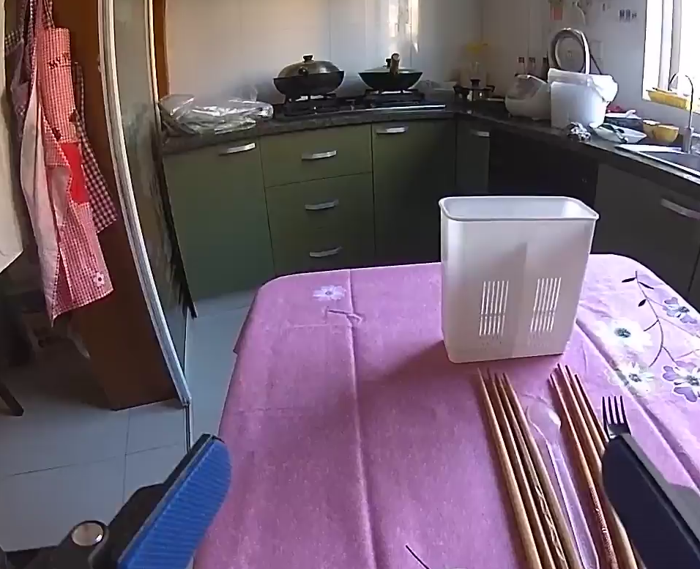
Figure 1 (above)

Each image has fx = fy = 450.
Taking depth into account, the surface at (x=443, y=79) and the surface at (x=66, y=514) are 2651 millimetres apart.
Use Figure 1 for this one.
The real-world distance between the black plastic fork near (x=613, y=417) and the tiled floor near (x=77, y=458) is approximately 1555 millimetres.
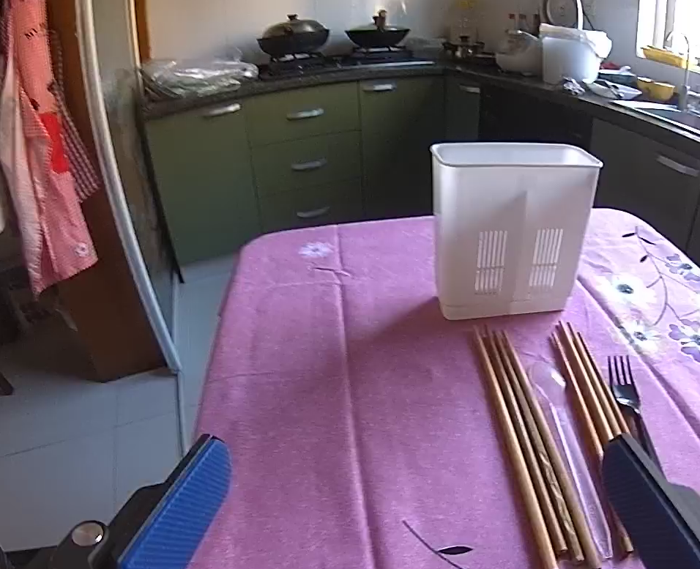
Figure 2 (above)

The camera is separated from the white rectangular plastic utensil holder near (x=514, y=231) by 366 millimetres.
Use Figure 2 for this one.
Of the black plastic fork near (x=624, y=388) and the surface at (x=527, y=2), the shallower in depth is the black plastic fork near (x=624, y=388).
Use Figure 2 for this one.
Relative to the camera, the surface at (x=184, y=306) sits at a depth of 1797 millimetres.
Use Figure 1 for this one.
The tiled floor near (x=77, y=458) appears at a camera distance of 1248 millimetres.
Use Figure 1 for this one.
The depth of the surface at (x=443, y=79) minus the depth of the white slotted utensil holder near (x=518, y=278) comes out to 1951 millimetres.
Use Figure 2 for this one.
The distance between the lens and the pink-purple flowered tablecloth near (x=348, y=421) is 334 millimetres.
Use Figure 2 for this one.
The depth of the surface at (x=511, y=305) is 414 millimetres.
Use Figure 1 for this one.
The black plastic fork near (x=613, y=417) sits 344 millimetres from the camera.
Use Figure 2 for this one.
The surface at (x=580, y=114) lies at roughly 1130 millimetres from the camera.
